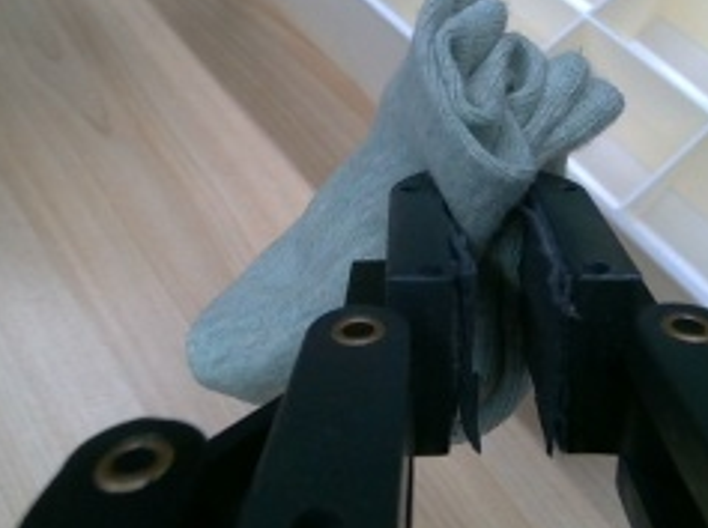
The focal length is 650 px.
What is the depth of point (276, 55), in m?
0.28
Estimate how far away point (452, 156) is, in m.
0.09
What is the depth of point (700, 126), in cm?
22.0
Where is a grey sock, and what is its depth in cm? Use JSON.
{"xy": [491, 108], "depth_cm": 9.6}
